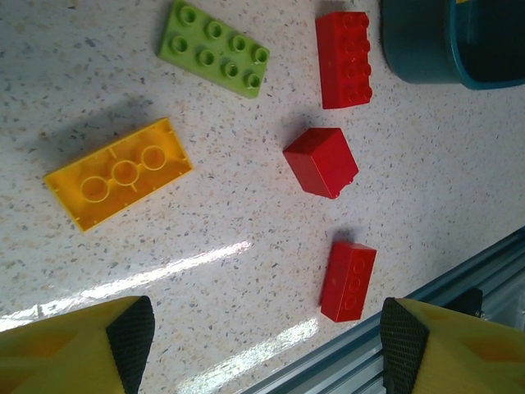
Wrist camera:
| fingertips → the green brick @ 216,48 (millimeters) | 152 |
| in-plane offset from the tool axis to the yellow brick @ 119,172 (millimeters; count right and down as positive) | [-74, -11] |
| the yellow brick @ 119,172 camera depth (millimeters) | 159 |
